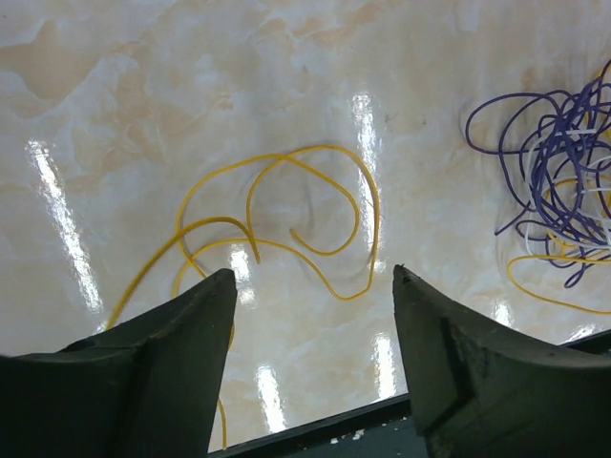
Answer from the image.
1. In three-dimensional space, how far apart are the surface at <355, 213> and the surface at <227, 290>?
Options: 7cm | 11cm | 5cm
11cm
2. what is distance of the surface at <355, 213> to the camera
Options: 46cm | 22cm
22cm
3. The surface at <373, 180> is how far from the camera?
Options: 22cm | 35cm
22cm
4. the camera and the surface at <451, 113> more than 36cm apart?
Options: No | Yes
No
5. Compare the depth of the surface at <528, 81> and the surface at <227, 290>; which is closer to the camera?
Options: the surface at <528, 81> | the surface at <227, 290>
the surface at <227, 290>
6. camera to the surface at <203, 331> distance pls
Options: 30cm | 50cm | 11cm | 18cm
11cm
